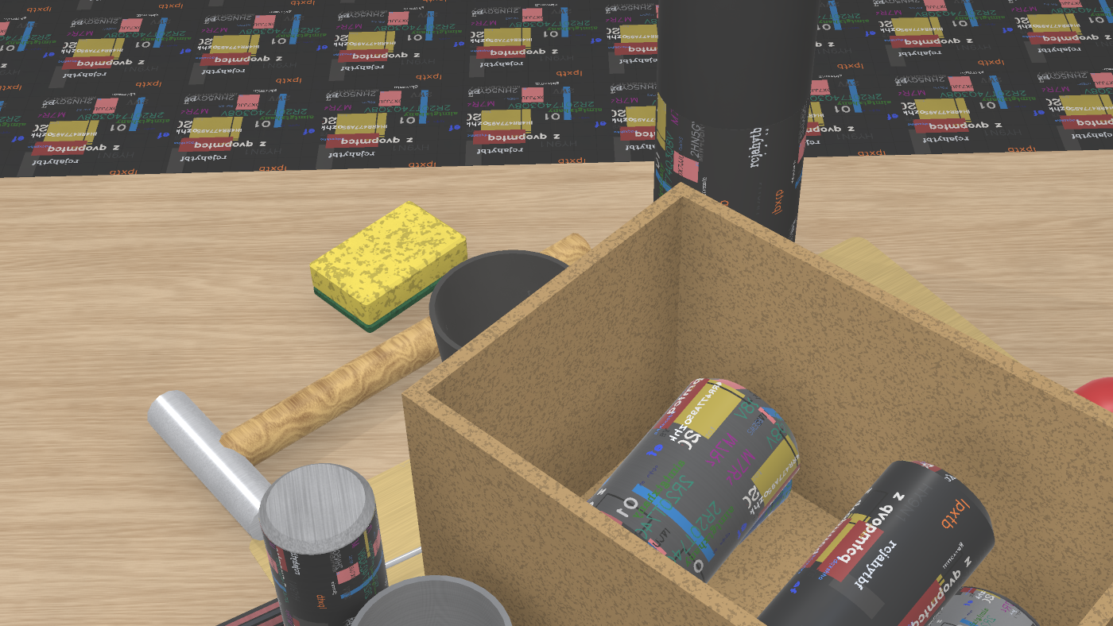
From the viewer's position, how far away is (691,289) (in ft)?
2.85

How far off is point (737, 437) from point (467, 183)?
1.369 ft

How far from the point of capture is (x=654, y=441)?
2.488ft

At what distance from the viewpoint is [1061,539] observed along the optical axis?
0.77m

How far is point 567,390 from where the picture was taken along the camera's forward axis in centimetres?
83.6

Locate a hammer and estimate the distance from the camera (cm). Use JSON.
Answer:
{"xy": [296, 412], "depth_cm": 92.8}

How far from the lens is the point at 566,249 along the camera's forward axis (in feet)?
3.35

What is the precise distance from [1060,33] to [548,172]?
6.019 ft

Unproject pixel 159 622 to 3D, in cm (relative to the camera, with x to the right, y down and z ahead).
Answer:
(-20.9, 16.3, 85.5)

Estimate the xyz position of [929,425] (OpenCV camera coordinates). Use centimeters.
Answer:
(18.3, 5.5, 79.5)

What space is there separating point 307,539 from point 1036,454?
1.107 ft

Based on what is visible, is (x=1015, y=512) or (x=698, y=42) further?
(x=698, y=42)

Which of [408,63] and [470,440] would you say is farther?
[408,63]

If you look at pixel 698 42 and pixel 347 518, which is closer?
pixel 347 518

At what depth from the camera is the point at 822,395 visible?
0.84 meters

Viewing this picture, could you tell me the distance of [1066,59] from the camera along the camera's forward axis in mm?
2651

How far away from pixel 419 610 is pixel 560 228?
36.2cm

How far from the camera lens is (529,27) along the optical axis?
9.026 feet

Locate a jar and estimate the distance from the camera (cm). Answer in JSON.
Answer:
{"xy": [702, 475], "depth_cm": 74.0}
